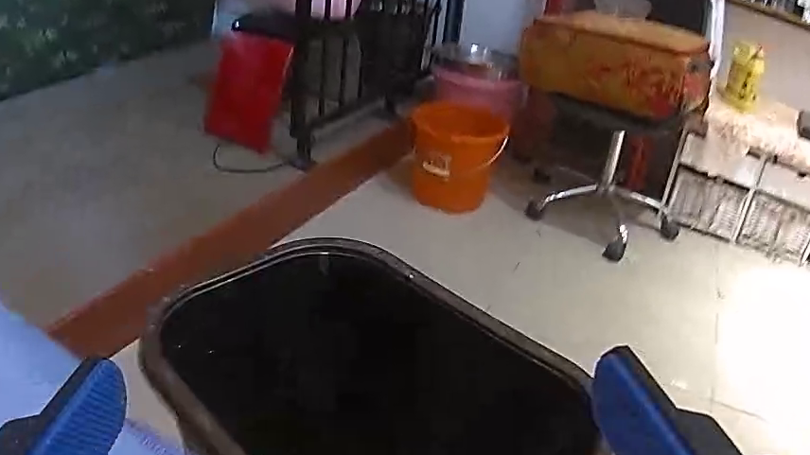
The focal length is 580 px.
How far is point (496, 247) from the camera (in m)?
1.607
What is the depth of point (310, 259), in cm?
46.9
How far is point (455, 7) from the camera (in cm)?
226.7
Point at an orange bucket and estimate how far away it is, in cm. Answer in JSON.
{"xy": [460, 142], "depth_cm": 163.5}
